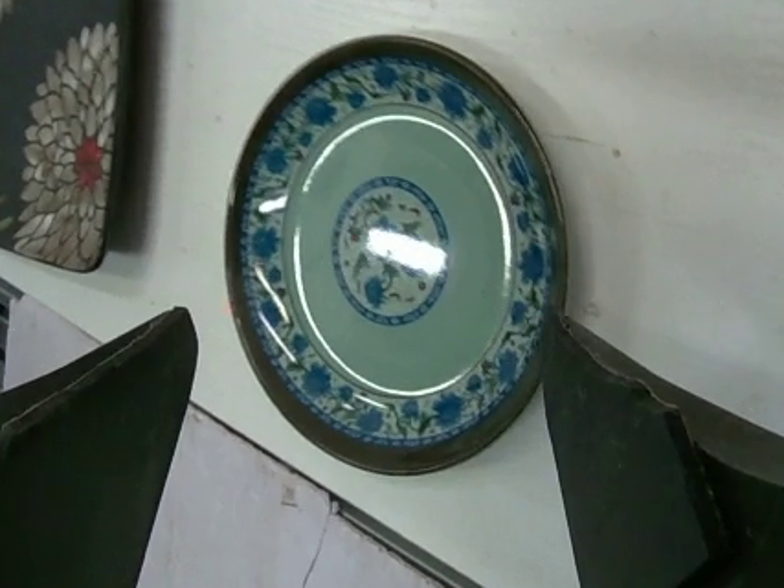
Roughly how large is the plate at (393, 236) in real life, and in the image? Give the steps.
Physical span ≈ 14.9 cm
Edge pixels: (395, 37), (395, 473)
Span in the image = 473 − 37 = 436 px
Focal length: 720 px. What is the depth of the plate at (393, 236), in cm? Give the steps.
Distance from the camera = focal length × physical span ÷ span in the image = 720 × 14.9 ÷ 436 = 24.6 cm
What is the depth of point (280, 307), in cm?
29.3
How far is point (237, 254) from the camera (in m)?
0.298
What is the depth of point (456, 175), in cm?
24.1
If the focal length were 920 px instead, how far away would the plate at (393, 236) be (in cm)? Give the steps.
Distance from the camera = focal length × physical span ÷ span in the image = 920 × 14.9 ÷ 436 = 31.4 cm
